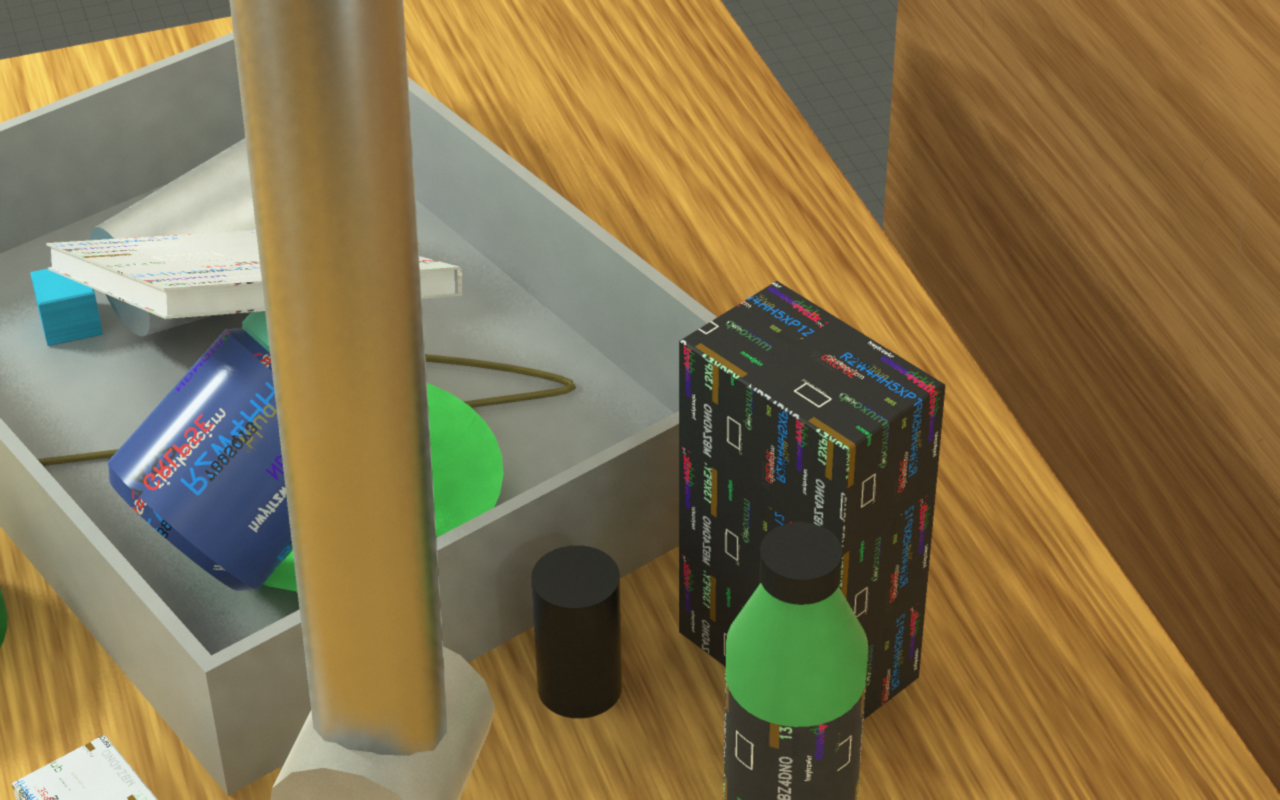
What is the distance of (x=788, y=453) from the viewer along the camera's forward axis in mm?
971

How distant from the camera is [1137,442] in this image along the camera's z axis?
146.8cm

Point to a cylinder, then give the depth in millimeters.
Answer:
(577,631), 1030 millimeters

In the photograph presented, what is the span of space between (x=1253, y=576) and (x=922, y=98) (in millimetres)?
449

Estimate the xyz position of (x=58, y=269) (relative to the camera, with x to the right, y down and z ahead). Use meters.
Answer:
(-0.272, -0.061, 1.165)

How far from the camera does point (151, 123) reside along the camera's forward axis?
1.330 m

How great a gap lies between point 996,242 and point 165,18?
56.73 inches

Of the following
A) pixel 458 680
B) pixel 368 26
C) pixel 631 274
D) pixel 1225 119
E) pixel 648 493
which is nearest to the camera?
pixel 368 26

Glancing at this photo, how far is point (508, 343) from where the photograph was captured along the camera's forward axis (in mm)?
1252

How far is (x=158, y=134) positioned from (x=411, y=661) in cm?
58.9

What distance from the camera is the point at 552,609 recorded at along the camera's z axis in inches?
40.34

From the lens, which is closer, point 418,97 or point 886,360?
point 886,360

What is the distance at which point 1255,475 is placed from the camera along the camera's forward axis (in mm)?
1337

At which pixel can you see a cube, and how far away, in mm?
(65,308), 1242 mm

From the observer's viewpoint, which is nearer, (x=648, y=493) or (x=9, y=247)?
(x=648, y=493)

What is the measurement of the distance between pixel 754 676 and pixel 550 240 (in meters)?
0.374

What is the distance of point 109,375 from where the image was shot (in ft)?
4.056

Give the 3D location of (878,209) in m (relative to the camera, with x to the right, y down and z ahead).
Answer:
(0.240, -0.191, 2.496)

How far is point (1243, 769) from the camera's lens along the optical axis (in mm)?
1039
